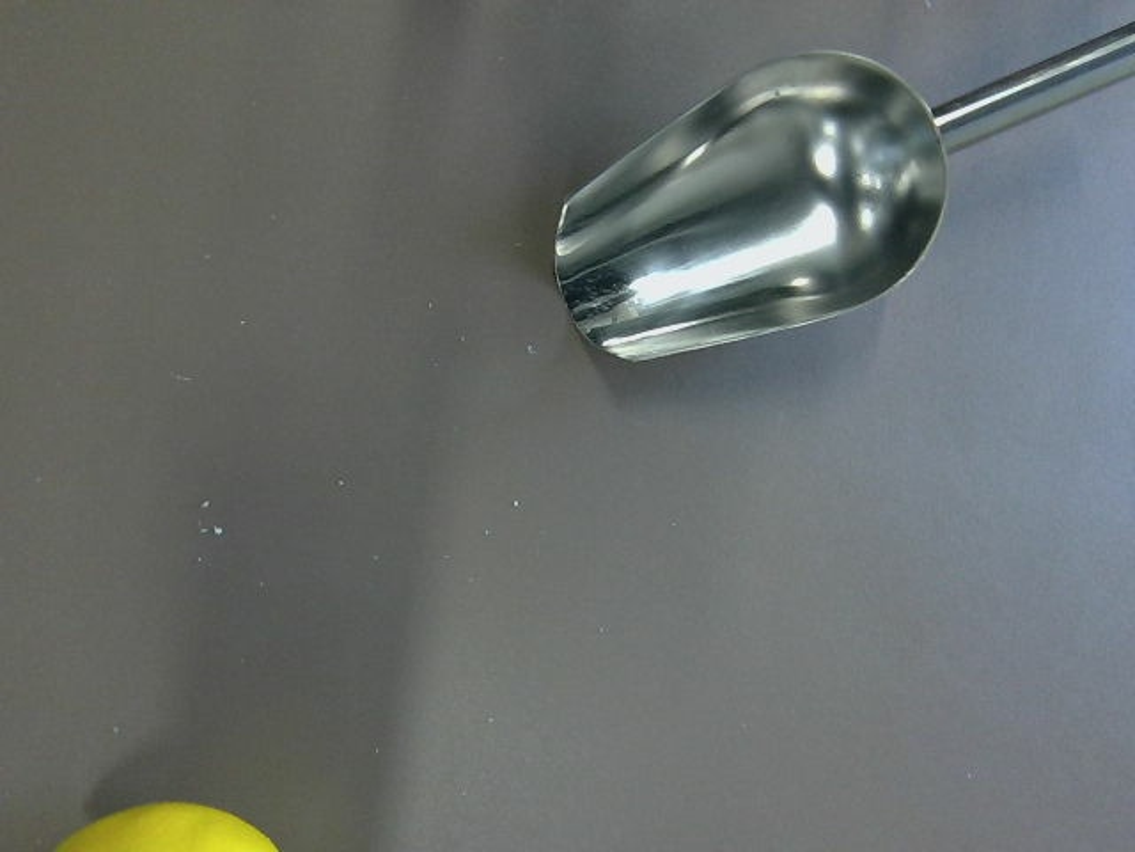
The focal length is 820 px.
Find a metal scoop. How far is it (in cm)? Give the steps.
Position in the image: (786, 203)
Opposite edges: (821, 54), (881, 293)
Size in the image = √((881 − 821)² + (293 − 54)²) = 246 px
Physical size ≈ 9.1 cm
Depth = focal length × physical size / size in the image = 820 × 9.1 / 246 = 30.3 cm
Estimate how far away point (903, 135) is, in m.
0.30
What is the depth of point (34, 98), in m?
0.33
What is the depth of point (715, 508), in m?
0.33
